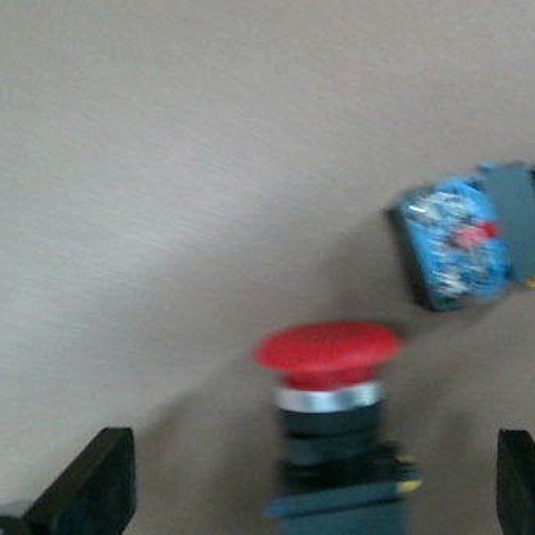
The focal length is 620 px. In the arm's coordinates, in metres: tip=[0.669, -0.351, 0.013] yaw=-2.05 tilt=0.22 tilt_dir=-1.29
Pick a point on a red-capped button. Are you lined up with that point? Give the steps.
Red-capped button: at (325, 355)
Spot straight below the gripper: (317, 443)
Error right in the image ≈ 0.002 m
Error up in the image ≈ 0.024 m
Image right, in the arm's axes = (cos(yaw), sin(yaw)) = (cos(-2.05), sin(-2.05)) = (-0.461, -0.887)
Image up, in the arm's axes = (-sin(yaw), cos(yaw)) = (0.887, -0.461)
Move = error right · image right + error up · image up = 0.002 · (-0.461, -0.887) + 0.024 · (0.887, -0.461) = (0.020, -0.013) m
Goal = tip + move = (0.669, -0.351) + (0.020, -0.013) = (0.689, -0.364) m
Length of the move = √(0.020² + (-0.013)²) = 0.024 m
Lined up (within 0.02 m)? 0.024 ≥ 0.02, so no
